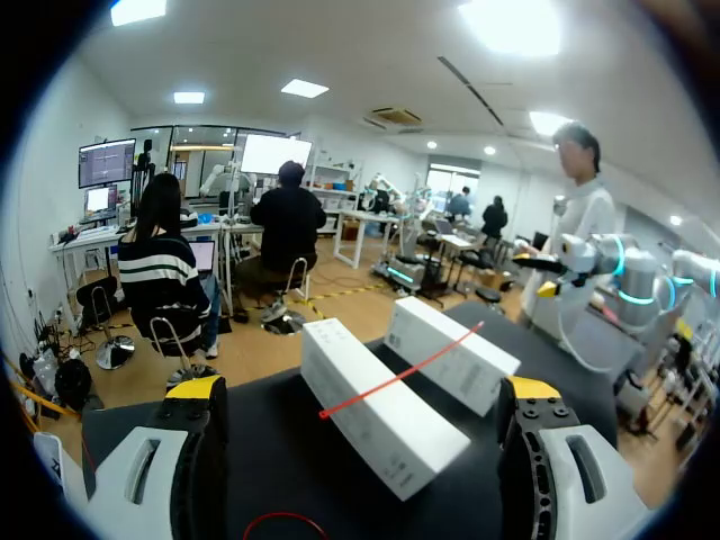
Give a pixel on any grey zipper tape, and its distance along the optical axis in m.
I don't see any grey zipper tape in this image.
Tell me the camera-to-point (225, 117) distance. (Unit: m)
3.69 m
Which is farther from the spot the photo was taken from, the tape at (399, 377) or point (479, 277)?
point (479, 277)
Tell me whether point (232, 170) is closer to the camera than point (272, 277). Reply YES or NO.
NO
